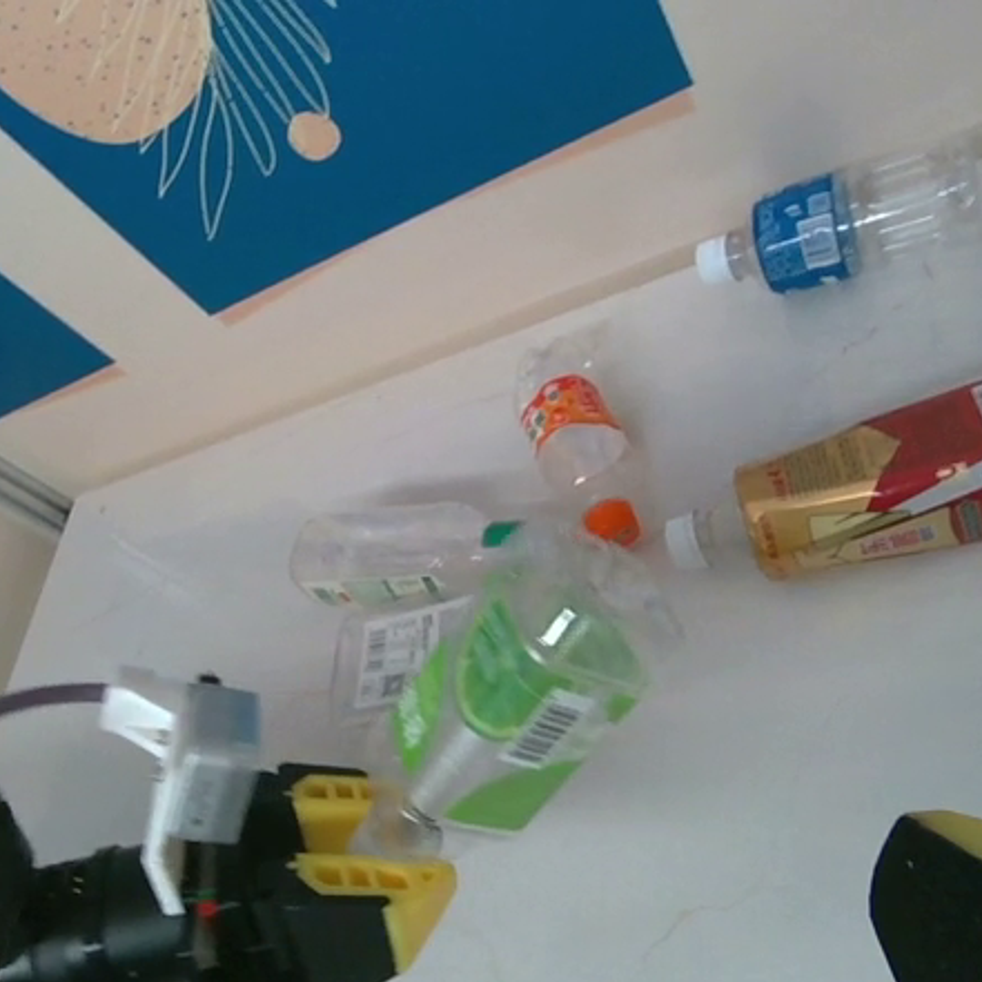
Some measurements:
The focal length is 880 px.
**For the sentence 'the white label at (568, 722) is ___ than the blue-labelled bottle at (847, 221)', which word would give a wrong statement, bigger or smaller?**
Bigger

**Someone named the side of the white label at (568, 722) that the blue-labelled bottle at (847, 221) is on and got it right. Which side did they name, right or left?**
Right

**If the white label at (568, 722) were moved to exactly where the blue-labelled bottle at (847, 221) is, would it look bigger in the photo?**
No

**Sweeping your eyes left to right across the picture, which one do you see second, the blue-labelled bottle at (847, 221) or the orange cap at (609, 513)?**
The blue-labelled bottle

**First claim: the orange cap at (609, 513) is closer to the camera than the white label at (568, 722). Second claim: the white label at (568, 722) is closer to the camera than the orange cap at (609, 513). Which should be accepted, the second claim or the first claim?**
The second claim

